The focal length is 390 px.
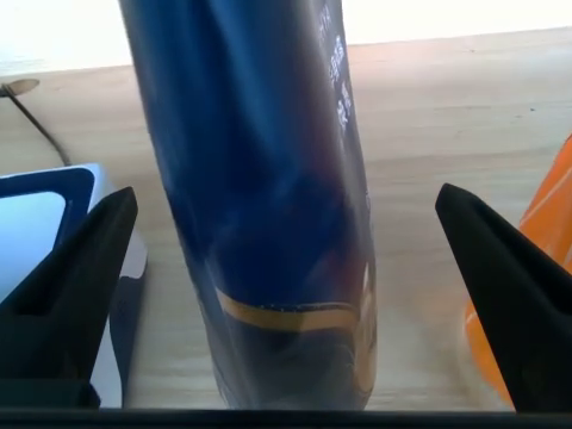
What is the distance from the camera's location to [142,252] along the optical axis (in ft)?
0.67

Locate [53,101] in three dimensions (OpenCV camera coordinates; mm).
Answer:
(-236, -114, 378)

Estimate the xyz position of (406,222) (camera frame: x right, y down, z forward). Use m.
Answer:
(0.068, 0.005, 0.225)

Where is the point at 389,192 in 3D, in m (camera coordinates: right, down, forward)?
(0.063, -0.013, 0.243)

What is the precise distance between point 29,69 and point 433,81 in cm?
43.9

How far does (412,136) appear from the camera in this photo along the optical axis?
28.3 centimetres

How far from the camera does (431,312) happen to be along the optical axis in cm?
18.4

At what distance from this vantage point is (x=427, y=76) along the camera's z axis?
1.111 feet

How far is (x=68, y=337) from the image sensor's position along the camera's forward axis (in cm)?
7.5

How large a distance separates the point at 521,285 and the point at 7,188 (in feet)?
0.61

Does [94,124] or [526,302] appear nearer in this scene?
[526,302]

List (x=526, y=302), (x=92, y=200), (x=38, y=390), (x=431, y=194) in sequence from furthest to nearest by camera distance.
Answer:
1. (x=431, y=194)
2. (x=92, y=200)
3. (x=526, y=302)
4. (x=38, y=390)

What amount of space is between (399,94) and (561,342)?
0.914 feet

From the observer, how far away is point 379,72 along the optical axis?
35.3cm

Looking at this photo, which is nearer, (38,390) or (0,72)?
(38,390)

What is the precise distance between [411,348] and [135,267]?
5.26 inches

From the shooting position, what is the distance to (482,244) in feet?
0.33

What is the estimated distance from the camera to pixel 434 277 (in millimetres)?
198

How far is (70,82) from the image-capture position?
40.7cm

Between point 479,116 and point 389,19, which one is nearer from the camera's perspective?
point 479,116

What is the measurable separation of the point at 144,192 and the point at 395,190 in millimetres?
166

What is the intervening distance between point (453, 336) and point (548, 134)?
0.18m

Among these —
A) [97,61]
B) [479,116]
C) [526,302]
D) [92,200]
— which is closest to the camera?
[526,302]
